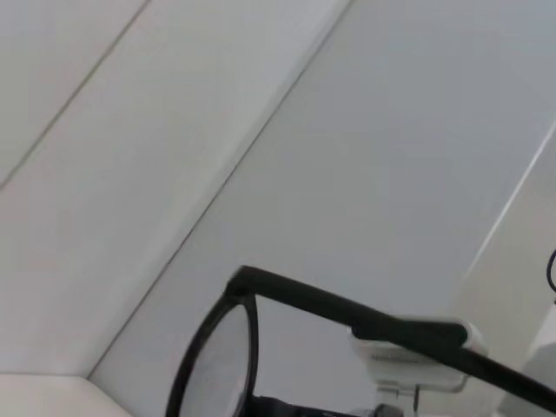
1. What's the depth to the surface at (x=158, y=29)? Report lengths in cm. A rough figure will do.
53 cm
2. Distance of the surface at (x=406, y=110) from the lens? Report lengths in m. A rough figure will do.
0.83 m
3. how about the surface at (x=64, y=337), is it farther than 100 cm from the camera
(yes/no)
no
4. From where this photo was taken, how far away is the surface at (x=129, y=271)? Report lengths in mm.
742 mm
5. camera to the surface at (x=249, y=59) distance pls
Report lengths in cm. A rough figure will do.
71 cm
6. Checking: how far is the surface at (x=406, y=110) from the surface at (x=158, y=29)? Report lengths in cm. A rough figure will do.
44 cm
